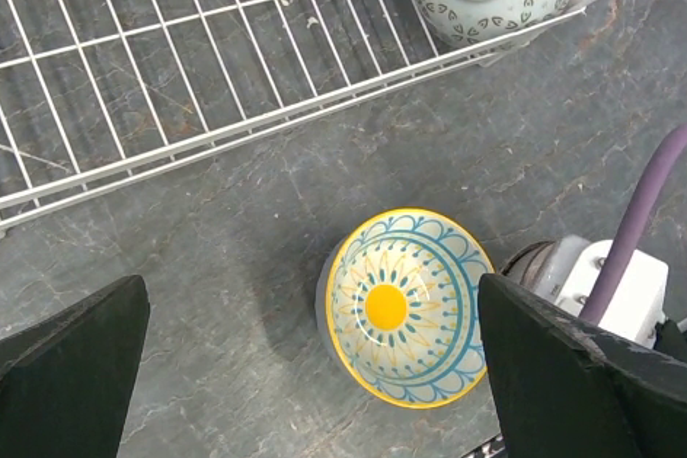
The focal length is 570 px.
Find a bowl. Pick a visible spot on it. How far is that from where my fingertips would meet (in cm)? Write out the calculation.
Where the fingertips would meet: at (309, 287), depth ≈ 14.9 cm
Bowl: at (399, 284), depth ≈ 39.6 cm
Ahead = object depth − fingertip depth = 39.6 − 14.9 = 24.7 cm
Right of the fingertips ≈ 5.8 cm
Down from the fingertips ≈ 3.0 cm
Total distance = √(ahead² + right² + down²) = √(24.7² + 5.8² + 3.0²) = 25.5 cm
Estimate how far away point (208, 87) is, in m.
0.400
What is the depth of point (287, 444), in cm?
38.1
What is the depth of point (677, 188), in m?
0.548
